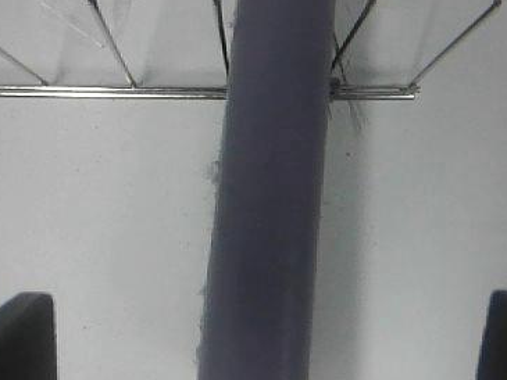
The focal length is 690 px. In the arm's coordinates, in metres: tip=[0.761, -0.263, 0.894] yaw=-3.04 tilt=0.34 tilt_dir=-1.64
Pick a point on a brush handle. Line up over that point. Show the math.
Brush handle: at (268, 199)
Where the gripper would land: (250, 278)
Error right in the image ≈ 0.005 m
Error up in the image ≈ 0.020 m
Image right, in the arm's axes = (cos(yaw), sin(yaw)) = (cos(-3.04), sin(-3.04)) = (-0.995, -0.101)
Image up, in the arm's axes = (-sin(yaw), cos(yaw)) = (0.101, -0.995)
Move = error right × image right + error up × image up = 0.005 × (-0.995, -0.101) + 0.020 × (0.101, -0.995) = (-0.003, -0.020) m
Goal = tip + move = (0.761, -0.263) + (-0.003, -0.020) = (0.758, -0.283) m
Length of the move = √((-0.003)² + (-0.020)²) = 0.02022 m
Already lined up (within 0.02 m)? 0.02022 ≥ 0.02, so no
